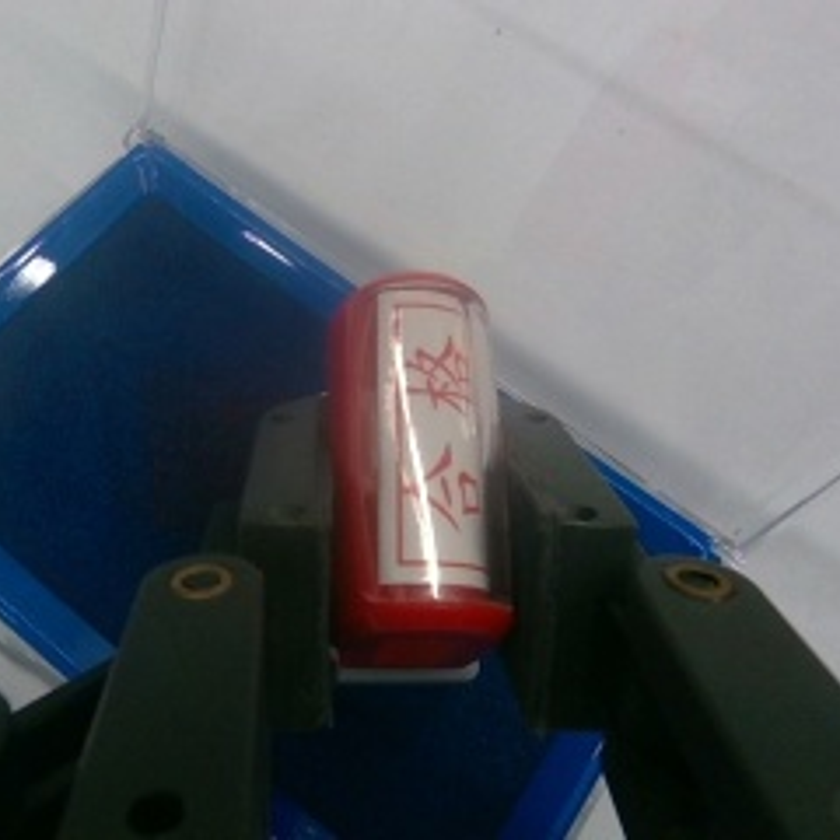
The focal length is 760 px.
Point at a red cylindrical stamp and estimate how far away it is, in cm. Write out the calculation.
Position in the image: (414, 418)
Edge pixels: (334, 472), (502, 469)
Apparent size = √((502 - 334)² + (472 - 469)²) = 168 px
Real size ≈ 1.9 cm
Distance = focal length · real size / apparent size = 760 · 1.9 / 168 = 8.6 cm
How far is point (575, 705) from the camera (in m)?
0.076
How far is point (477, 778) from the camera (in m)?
0.116
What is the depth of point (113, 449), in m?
0.129
